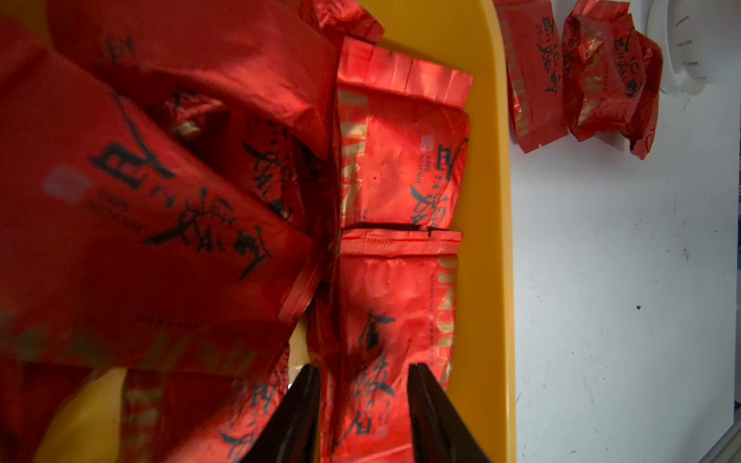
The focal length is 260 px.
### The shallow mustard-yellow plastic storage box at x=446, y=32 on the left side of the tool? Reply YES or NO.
NO

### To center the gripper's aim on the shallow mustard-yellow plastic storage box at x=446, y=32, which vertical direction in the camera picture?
Up

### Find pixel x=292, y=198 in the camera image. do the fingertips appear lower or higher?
Lower

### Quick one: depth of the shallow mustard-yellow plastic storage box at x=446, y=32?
10 centimeters

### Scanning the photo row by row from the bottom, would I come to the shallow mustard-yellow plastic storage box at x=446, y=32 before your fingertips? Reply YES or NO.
NO

